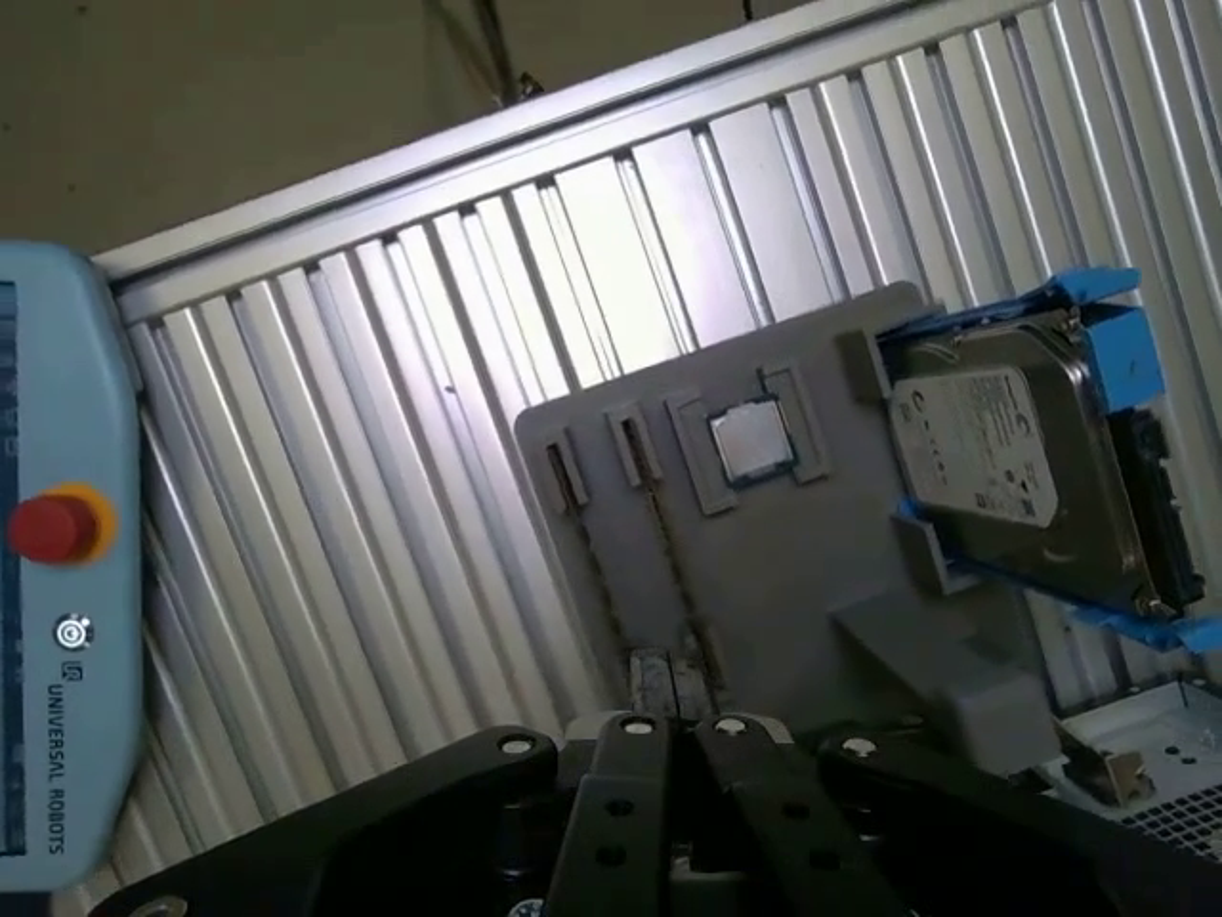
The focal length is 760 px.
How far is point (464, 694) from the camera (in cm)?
37.7
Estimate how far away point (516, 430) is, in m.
0.362
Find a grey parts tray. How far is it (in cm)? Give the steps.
Pixel: (718, 488)
Endpoints: (597, 646), (924, 536)
Span in the image = sqrt((924 - 597)**2 + (646 - 536)**2) = 345 px
Real span ~ 16.3 cm
Depth = focal length * real span / span in the image = 760 * 16.3 / 345 = 35.9 cm
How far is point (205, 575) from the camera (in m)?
0.369
